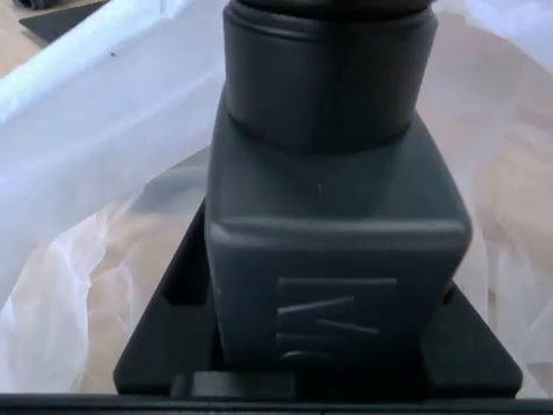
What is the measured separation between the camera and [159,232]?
153 millimetres

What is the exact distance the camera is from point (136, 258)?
142 millimetres

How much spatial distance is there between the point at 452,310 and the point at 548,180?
11.7 cm

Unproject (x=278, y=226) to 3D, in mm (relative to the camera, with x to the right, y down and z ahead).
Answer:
(0, 3, 50)

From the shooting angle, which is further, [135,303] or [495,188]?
[495,188]

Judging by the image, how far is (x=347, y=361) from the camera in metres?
0.070

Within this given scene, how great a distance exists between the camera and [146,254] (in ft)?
0.477

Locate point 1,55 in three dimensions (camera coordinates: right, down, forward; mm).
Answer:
(-241, -133, 321)

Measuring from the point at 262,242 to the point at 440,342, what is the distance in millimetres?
45

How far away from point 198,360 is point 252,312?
16mm

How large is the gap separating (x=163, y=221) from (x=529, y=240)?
6.13 inches

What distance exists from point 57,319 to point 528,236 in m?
0.186

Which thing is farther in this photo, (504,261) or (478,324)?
(504,261)

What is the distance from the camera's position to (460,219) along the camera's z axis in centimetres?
5.2

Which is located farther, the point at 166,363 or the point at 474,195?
the point at 474,195

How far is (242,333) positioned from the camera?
64 millimetres

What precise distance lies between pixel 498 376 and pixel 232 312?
0.048 meters

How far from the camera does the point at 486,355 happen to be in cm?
7.1

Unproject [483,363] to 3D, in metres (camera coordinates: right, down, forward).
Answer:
(0.038, 0.029, 0.069)

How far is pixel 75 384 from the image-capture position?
0.112 metres

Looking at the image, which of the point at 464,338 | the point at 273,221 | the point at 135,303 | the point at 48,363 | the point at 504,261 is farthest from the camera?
the point at 504,261

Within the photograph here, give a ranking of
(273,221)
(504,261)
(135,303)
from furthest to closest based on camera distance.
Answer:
1. (504,261)
2. (135,303)
3. (273,221)

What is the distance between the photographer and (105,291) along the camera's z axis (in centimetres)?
13.1
